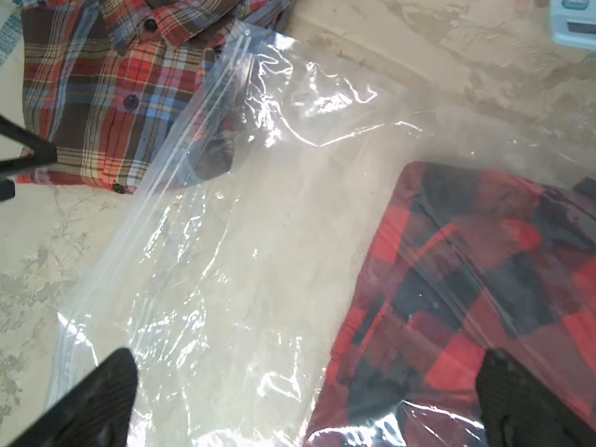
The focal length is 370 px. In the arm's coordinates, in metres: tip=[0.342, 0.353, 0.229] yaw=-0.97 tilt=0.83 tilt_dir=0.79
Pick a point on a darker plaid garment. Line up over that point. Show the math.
Darker plaid garment: pixel (511, 288)
Spot straight below the gripper: (360, 338)
Gap right in the image ≈ 0.105 m
Gap up in the image ≈ 0.032 m
Image right, in the arm's axes = (cos(yaw), sin(yaw)) = (cos(-0.97), sin(-0.97)) = (0.565, -0.825)
Image up, in the arm's axes = (-sin(yaw), cos(yaw)) = (0.825, 0.565)
Move = gap right * image right + gap up * image up = 0.105 * (0.565, -0.825) + 0.032 * (0.825, 0.565) = (0.086, -0.069) m
Target = tip + move = (0.342, 0.353) + (0.086, -0.069) = (0.428, 0.284) m
Length of the move = sqrt(0.086^2 + (-0.069)^2) = 0.110 m
Lined up to begin with (within 0.02 m)? 0.110 >= 0.02, so no
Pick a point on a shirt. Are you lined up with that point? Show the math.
Shirt: pixel (120, 45)
Spot straight below the gripper: (360, 338)
Gap right in the image ≈ -0.228 m
Gap up in the image ≈ 0.248 m
Image right, in the arm's axes = (cos(yaw), sin(yaw)) = (cos(-0.97), sin(-0.97)) = (0.565, -0.825)
Image up, in the arm's axes = (-sin(yaw), cos(yaw)) = (0.825, 0.565)
Move = gap right * image right + gap up * image up = -0.228 * (0.565, -0.825) + 0.248 * (0.825, 0.565) = (0.076, 0.328) m
Target = tip + move = (0.342, 0.353) + (0.076, 0.328) = (0.418, 0.681) m
Length of the move = sqrt(0.076^2 + 0.328^2) = 0.337 m
Lined up (within 0.02 m)? 0.337 >= 0.02, so no
